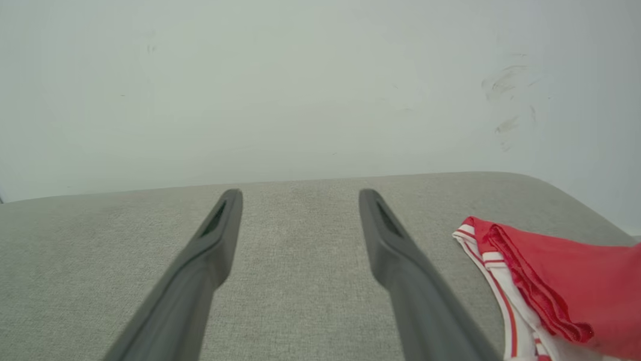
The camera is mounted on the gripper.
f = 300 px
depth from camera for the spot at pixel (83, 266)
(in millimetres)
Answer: 321 mm.
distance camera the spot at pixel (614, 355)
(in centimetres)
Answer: 18 cm.
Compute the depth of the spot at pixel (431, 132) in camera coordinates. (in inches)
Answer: 26 in.
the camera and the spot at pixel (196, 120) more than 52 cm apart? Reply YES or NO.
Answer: YES.
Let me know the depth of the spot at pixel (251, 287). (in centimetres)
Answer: 28 cm.
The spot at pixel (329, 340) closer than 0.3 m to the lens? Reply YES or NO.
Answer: YES.
